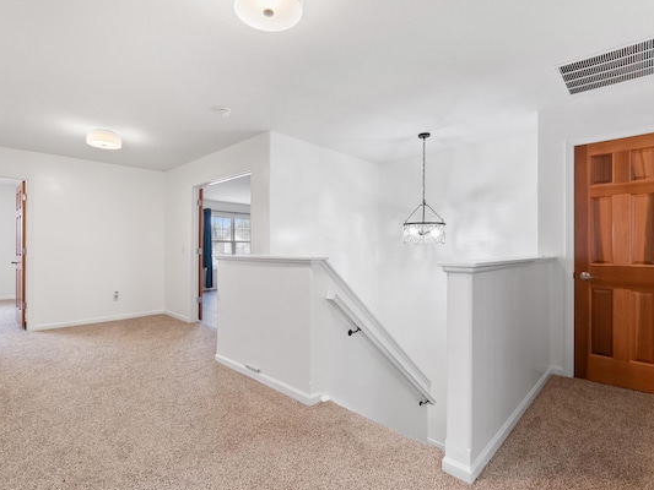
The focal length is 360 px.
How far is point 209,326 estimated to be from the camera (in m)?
4.96

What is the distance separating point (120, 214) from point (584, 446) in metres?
5.89

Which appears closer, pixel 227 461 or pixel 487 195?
pixel 227 461

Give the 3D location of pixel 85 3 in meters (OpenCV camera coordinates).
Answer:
(-1.29, -1.29, 1.86)

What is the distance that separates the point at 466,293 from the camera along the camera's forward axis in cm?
178

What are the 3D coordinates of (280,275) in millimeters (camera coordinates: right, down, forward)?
(-369, 236, 2772)

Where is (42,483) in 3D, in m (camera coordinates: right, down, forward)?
(-1.36, 1.14, 1.62)

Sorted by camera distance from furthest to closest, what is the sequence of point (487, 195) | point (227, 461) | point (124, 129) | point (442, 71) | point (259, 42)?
point (487, 195), point (124, 129), point (442, 71), point (259, 42), point (227, 461)

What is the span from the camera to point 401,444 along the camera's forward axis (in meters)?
2.03

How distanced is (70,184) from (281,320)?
416 centimetres

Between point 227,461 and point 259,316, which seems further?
point 259,316

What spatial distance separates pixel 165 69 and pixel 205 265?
7.65 metres

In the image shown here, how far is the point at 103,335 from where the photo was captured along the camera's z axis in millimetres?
4353

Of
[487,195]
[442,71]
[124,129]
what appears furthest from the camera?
[487,195]

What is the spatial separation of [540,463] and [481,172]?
133 inches

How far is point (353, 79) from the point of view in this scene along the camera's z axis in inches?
109

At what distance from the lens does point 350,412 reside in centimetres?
242

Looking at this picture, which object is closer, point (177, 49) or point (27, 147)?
point (177, 49)

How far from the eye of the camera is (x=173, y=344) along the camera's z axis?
3963 mm

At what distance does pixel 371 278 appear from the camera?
5341 millimetres

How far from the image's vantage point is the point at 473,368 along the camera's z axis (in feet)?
5.90

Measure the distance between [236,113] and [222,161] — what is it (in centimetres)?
134

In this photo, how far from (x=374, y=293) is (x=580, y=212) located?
2820 mm
